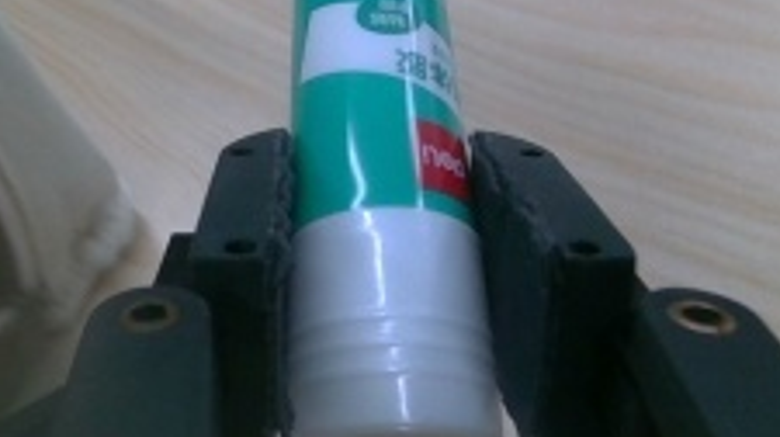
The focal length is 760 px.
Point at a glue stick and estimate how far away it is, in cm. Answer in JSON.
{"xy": [390, 365], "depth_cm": 8.1}
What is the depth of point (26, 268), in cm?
15.0
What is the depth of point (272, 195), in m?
0.087
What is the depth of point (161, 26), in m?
0.236
